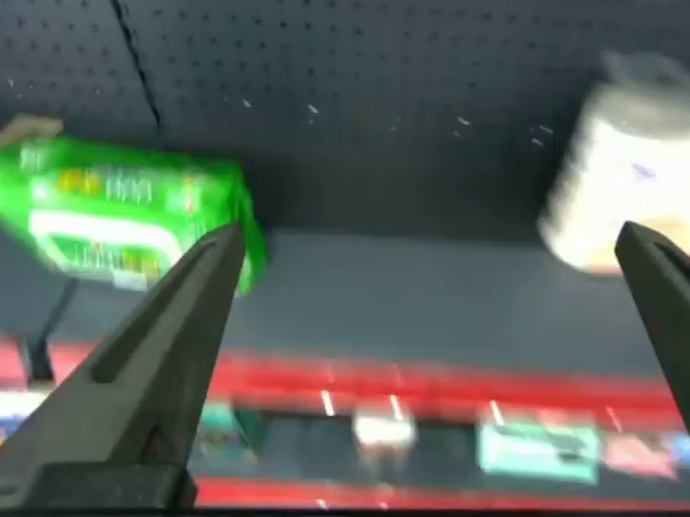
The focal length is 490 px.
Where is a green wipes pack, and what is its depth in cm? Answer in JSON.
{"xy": [110, 205], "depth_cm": 36.3}
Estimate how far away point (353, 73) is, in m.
0.535
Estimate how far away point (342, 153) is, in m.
0.570
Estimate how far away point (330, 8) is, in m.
0.485
